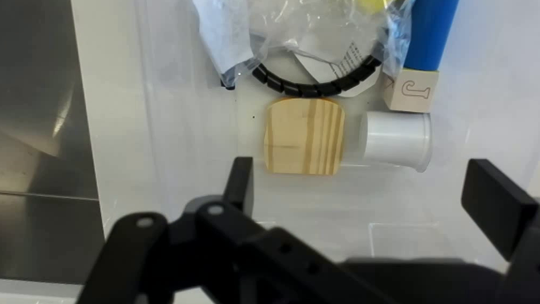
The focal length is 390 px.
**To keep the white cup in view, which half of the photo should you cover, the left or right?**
left

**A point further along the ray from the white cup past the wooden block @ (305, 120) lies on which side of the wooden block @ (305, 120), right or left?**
left

